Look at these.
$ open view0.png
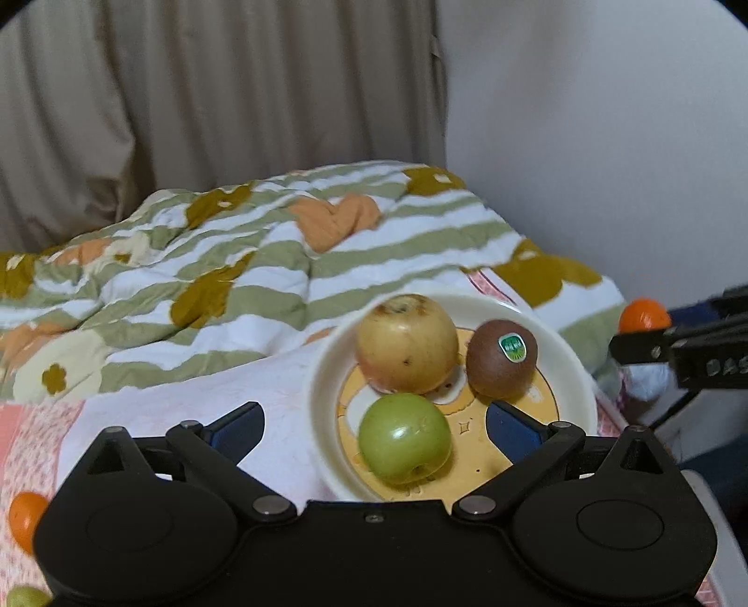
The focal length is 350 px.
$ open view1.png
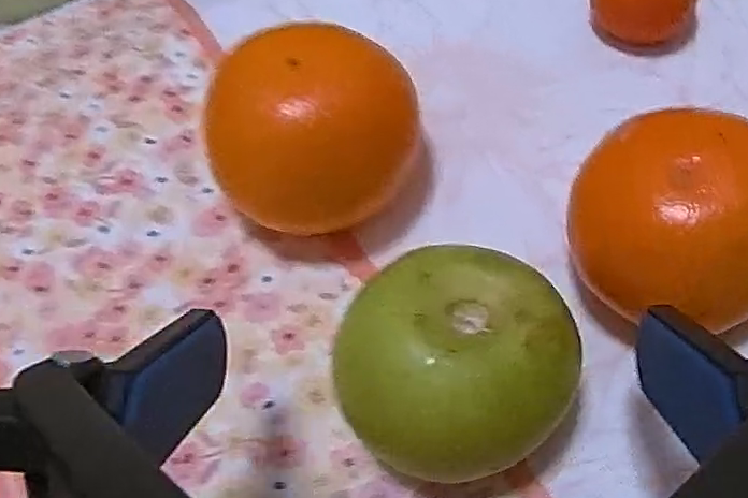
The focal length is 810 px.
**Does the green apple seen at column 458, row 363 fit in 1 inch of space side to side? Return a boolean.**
False

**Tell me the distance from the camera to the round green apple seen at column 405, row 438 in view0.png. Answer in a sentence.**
That's 7 inches.

